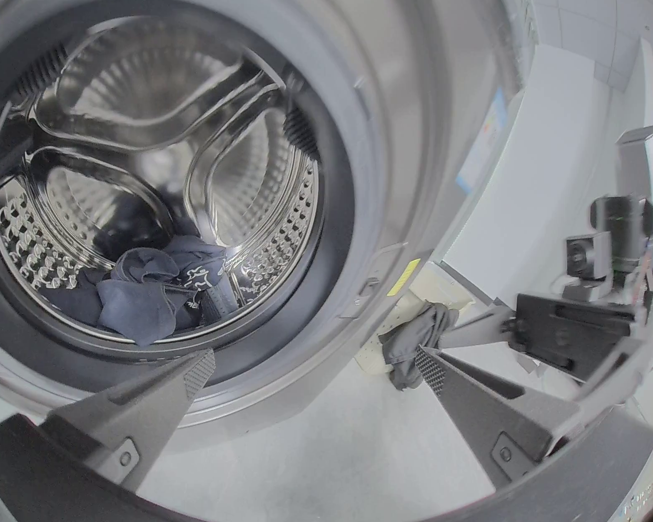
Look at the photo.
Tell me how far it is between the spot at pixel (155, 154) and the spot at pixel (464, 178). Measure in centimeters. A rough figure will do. Approx. 41 cm
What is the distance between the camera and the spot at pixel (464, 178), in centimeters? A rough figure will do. Approx. 19 cm
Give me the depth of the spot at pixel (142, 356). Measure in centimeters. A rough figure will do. Approx. 18 cm
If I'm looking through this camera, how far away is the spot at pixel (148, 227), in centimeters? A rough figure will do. Approx. 31 cm
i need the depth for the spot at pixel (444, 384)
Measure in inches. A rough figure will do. Approx. 3 in
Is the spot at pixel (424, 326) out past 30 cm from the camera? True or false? True
